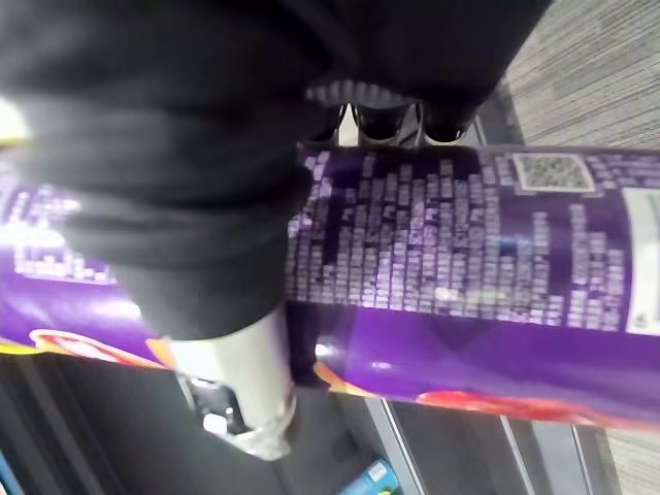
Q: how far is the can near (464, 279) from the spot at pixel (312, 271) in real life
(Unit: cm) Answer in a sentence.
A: The estimated distance from the can near (464, 279) to the spot at pixel (312, 271) is 4 centimeters.
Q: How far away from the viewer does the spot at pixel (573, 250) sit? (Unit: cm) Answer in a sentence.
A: Looking through the camera, the spot at pixel (573, 250) is about 7 centimeters away.
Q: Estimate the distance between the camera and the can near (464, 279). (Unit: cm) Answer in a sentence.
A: The camera sees the can near (464, 279) at a depth of 7 centimeters.
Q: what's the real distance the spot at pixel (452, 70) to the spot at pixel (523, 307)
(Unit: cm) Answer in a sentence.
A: Going straight from the spot at pixel (452, 70) to the spot at pixel (523, 307) covers 5 centimeters.
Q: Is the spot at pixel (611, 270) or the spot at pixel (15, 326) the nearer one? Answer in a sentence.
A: Looking at the spot at pixel (611, 270) and the spot at pixel (15, 326), the camera sits closer to the spot at pixel (611, 270).
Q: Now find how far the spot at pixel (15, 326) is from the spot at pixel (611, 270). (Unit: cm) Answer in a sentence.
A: The real-world distance between the spot at pixel (611, 270) and the spot at pixel (15, 326) is approximately 16 centimeters.
